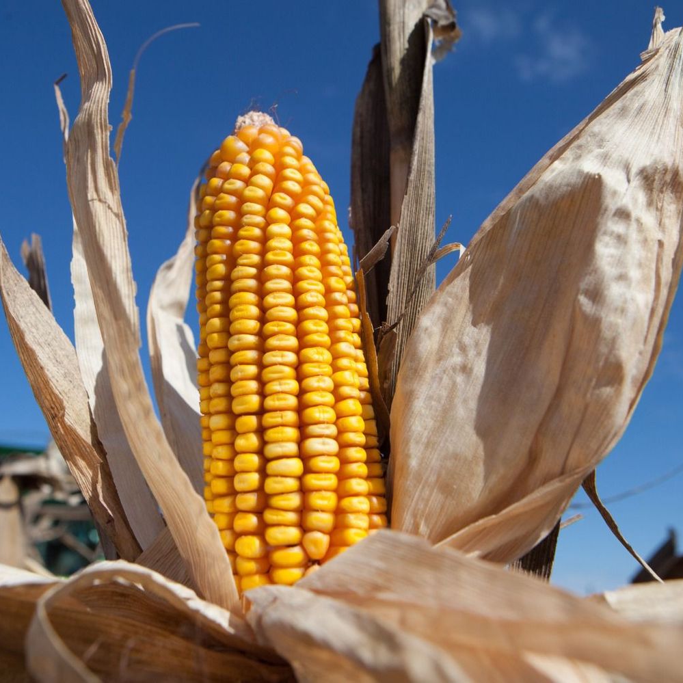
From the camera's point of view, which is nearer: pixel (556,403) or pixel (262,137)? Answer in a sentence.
Measured from the camera, the closer of pixel (556,403) and pixel (262,137) is pixel (556,403).

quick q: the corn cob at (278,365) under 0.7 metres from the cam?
Yes

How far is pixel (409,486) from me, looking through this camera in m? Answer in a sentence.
Pixel (409,486) has a depth from the camera of 0.306 metres.

